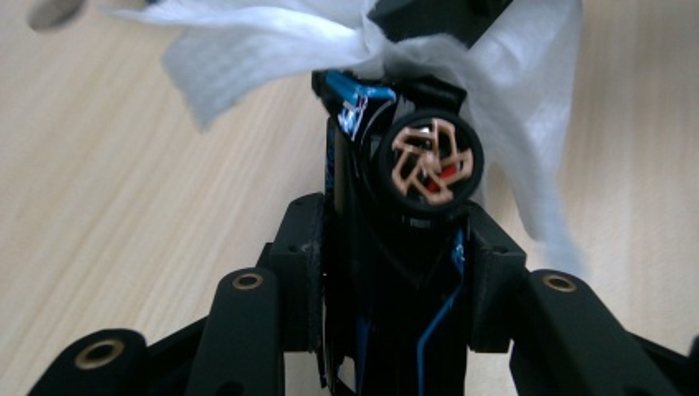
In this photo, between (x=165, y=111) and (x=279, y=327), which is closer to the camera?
(x=279, y=327)

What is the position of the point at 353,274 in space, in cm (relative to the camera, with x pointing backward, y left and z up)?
(-8.0, -0.1, -1.7)

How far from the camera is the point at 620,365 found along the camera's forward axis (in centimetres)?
4.9

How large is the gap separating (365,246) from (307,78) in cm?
16.8

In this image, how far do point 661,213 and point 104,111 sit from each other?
31.8 centimetres

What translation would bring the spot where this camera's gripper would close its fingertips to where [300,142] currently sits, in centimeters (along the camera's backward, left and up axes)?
(-8.9, 3.7, 3.9)

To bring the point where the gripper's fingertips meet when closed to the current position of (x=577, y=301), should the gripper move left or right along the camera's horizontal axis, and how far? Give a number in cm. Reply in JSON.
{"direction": "right", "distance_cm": 3.1}

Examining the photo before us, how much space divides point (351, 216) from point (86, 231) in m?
0.192

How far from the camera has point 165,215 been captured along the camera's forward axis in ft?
0.645

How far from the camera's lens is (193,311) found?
17.3cm

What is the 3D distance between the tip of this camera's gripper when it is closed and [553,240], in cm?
9.6

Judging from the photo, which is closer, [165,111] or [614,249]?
[614,249]

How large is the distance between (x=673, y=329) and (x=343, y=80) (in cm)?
16.5

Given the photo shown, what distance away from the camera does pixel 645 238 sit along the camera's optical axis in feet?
0.514

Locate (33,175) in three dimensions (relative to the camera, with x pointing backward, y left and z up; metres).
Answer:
(-0.222, 0.197, 0.014)

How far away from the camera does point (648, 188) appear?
165mm

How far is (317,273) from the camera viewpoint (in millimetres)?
79

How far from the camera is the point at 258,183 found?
7.72 inches

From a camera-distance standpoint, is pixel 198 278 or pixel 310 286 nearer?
pixel 310 286

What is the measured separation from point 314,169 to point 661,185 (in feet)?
0.549

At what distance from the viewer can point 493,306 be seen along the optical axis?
7.5 cm

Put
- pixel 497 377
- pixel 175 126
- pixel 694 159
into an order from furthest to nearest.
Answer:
pixel 175 126
pixel 694 159
pixel 497 377

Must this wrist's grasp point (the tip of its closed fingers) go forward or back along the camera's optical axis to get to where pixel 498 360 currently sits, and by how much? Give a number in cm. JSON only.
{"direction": "forward", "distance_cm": 3.1}

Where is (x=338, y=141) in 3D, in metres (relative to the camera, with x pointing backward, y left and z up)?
(-0.082, 0.002, 0.013)

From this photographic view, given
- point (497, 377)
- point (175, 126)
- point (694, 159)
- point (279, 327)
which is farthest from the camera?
point (175, 126)

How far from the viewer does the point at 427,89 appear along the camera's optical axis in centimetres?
8.0

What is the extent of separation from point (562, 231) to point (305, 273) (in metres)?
0.137
